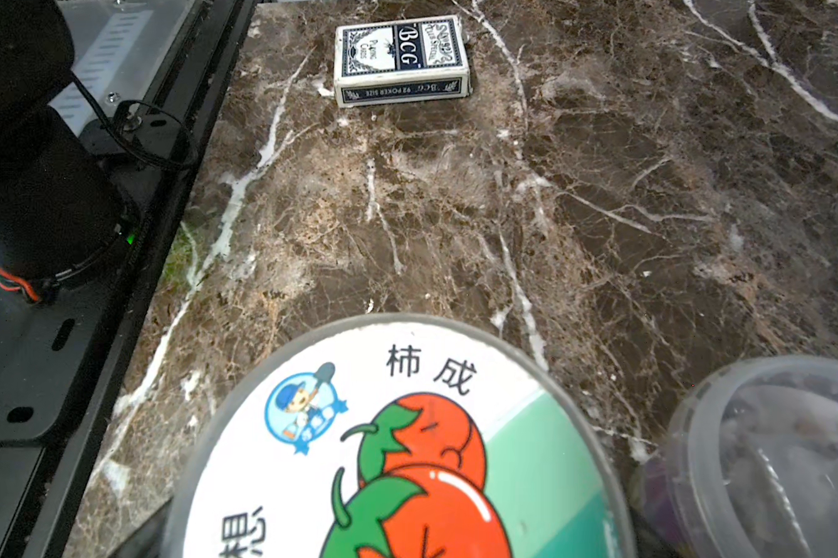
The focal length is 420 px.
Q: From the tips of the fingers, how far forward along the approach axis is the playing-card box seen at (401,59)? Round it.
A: 25 cm
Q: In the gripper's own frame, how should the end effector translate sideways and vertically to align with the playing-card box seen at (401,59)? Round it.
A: 1 cm right; 8 cm up
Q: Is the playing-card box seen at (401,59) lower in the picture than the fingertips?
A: No
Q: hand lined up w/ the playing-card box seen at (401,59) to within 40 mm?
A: No
